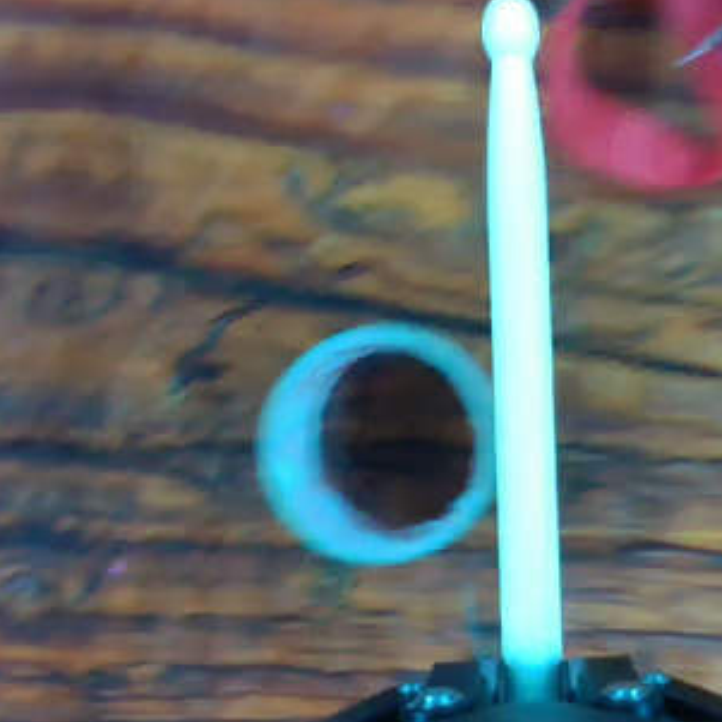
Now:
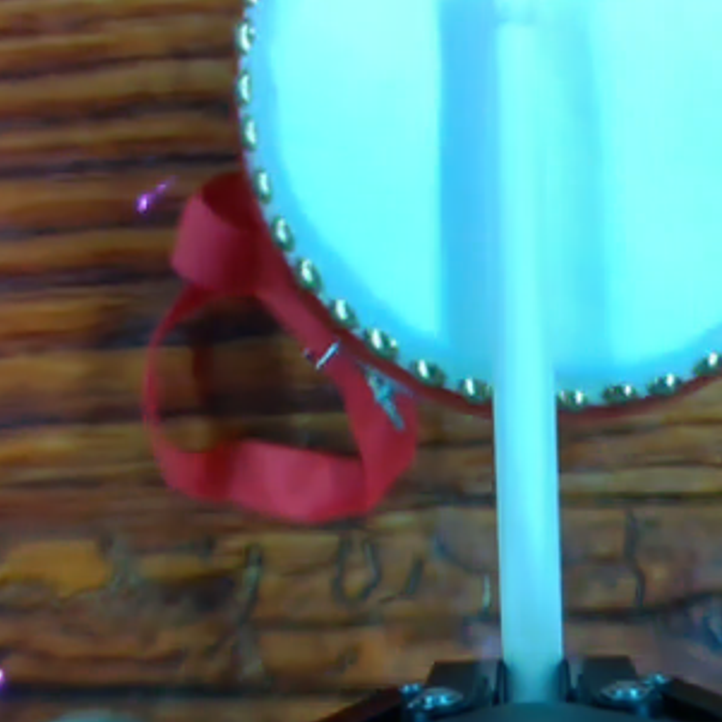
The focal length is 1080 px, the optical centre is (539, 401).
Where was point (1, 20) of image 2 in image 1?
out of view
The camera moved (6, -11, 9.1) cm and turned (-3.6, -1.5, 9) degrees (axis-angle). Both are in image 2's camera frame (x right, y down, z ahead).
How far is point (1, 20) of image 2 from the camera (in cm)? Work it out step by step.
Match in image 1: out of view, so can't triangulate
Estimated depth ≈ 36.6 cm
